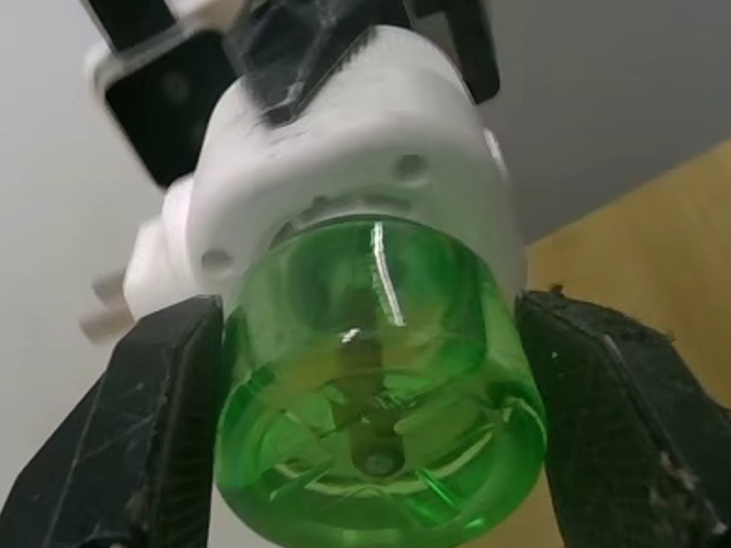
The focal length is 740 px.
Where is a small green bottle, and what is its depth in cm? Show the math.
Position in the image: (381, 435)
Edges: (228, 388), (536, 388)
Apparent size = 536 - 228 = 308 px
True size ≈ 3.7 cm
Distance = focal length * true size / apparent size = 740 * 3.7 / 308 = 8.9 cm
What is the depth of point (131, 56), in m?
0.204
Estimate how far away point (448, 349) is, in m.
0.086
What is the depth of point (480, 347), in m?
0.088
